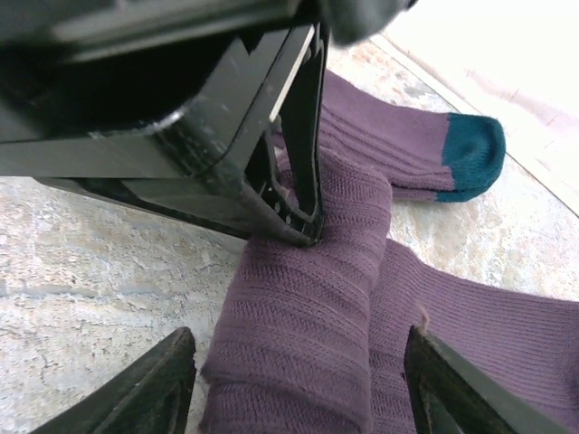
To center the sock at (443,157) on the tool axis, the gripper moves 8.1 cm to the right and 1.6 cm up.
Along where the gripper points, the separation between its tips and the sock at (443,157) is 12.4 cm.
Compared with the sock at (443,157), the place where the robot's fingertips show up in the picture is lower.
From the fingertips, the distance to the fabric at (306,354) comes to 0.4 cm.
